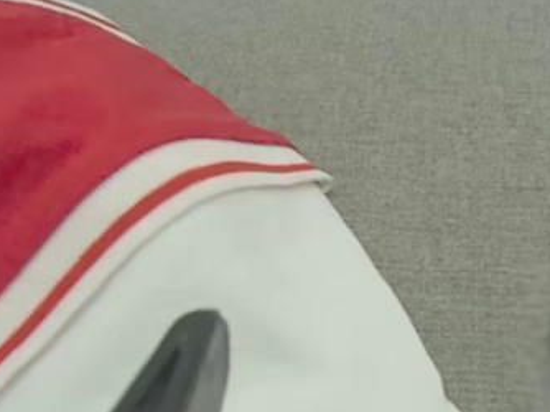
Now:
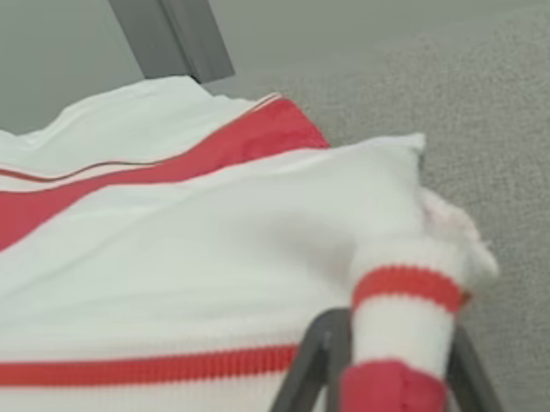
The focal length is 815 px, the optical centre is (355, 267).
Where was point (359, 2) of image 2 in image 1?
out of view
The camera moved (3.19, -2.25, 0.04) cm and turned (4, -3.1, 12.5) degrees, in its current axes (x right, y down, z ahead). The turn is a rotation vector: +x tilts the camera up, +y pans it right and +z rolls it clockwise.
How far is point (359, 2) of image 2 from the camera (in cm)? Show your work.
Same point in image 1: out of view, so can't triangulate
Depth by eye: about 64.3 cm
